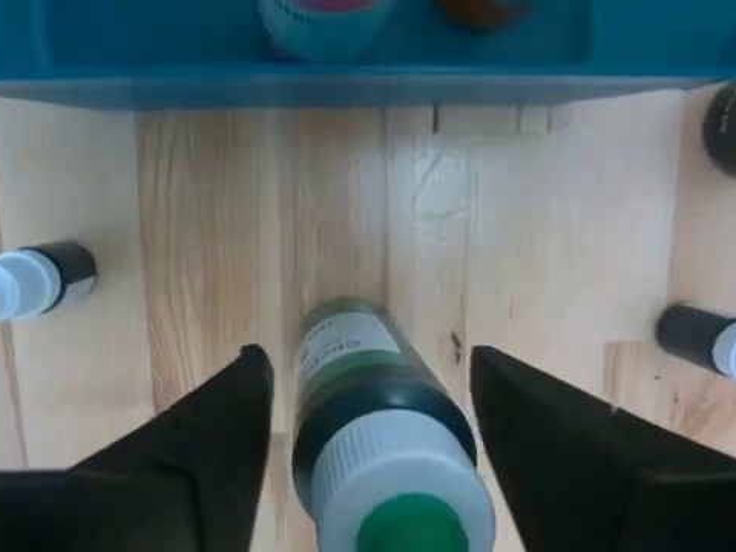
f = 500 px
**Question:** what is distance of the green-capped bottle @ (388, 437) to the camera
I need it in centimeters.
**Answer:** 7.4

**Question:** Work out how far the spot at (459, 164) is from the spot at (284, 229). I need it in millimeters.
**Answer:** 60

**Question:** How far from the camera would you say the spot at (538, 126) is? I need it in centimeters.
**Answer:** 16.4

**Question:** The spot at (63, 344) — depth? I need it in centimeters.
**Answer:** 15.3

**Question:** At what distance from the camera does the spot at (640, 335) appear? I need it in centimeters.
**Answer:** 18.0

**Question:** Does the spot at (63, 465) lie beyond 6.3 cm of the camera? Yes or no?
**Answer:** Yes

